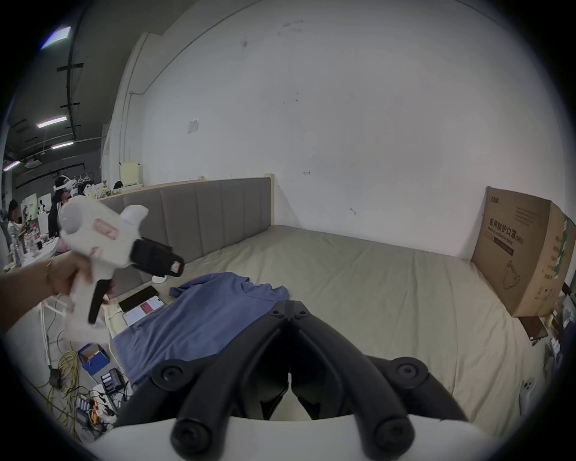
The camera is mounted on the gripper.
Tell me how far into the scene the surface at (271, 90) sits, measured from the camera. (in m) around 1.04 m
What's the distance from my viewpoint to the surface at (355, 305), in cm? around 47 cm
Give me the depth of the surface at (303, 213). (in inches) around 48 in
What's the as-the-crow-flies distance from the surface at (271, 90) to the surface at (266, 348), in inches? around 60 in
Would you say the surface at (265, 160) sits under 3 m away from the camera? yes
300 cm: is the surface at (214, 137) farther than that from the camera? no
